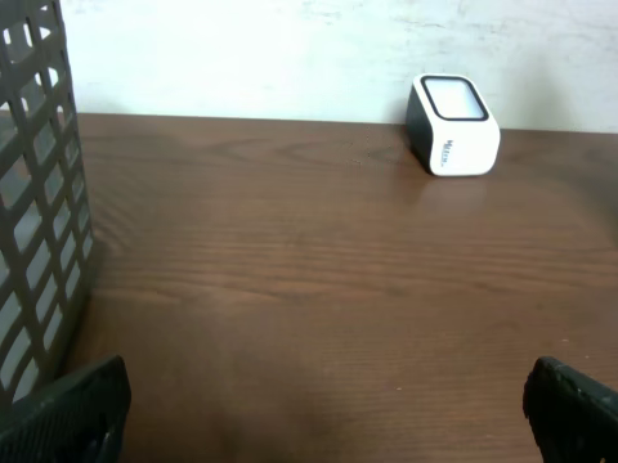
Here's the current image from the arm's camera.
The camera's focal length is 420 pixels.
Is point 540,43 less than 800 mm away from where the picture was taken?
Yes.
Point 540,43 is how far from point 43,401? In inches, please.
The segment joining point 43,401 and point 540,43 has a length of 26.3 in.
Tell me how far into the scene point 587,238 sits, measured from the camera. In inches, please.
Seen from the camera, point 587,238 lies at a depth of 16.5 in.
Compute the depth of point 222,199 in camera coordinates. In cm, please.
The estimated depth of point 222,199 from the camera is 41.7 cm.
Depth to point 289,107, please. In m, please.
From the viewpoint of this photo, point 289,107 is 0.578 m away.
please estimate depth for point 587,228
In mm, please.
Point 587,228 sits 435 mm from the camera.
